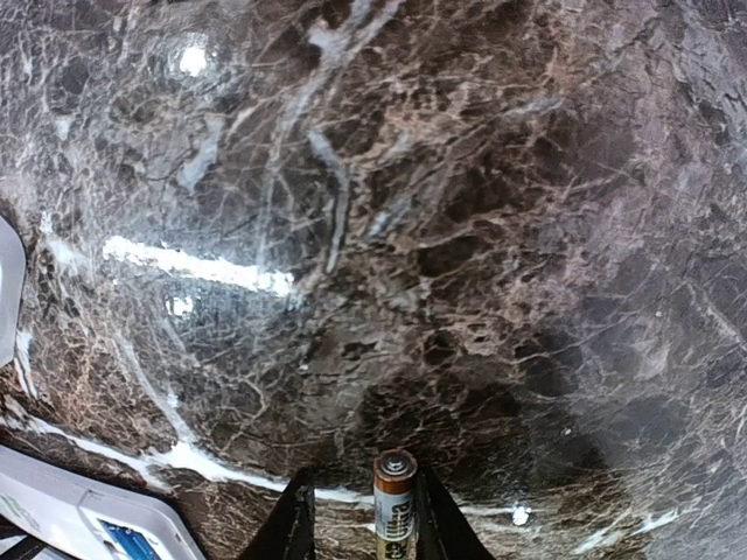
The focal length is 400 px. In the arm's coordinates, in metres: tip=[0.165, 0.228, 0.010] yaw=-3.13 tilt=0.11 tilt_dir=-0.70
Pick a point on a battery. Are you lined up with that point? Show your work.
Battery: at (395, 467)
Going straight down, the gripper lands at: (364, 478)
Gap right in the image ≈ 0.008 m
Gap up in the image ≈ 0.008 m
Image right, in the arm's axes = (cos(yaw), sin(yaw)) = (cos(-3.13), sin(-3.13)) = (-1.000, -0.012)
Image up, in the arm's axes = (-sin(yaw), cos(yaw)) = (0.012, -1.000)
Move = gap right * image right + gap up * image up = 0.008 * (-1.000, -0.012) + 0.008 * (0.012, -1.000) = (-0.008, -0.008) m
Goal = tip + move = (0.165, 0.228) + (-0.008, -0.008) = (0.157, 0.220) m
Distance to move = sqrt((-0.008)^2 + (-0.008)^2) = 0.011 m
Lined up (within 0.02 m)? 0.011 < 0.02, so yes
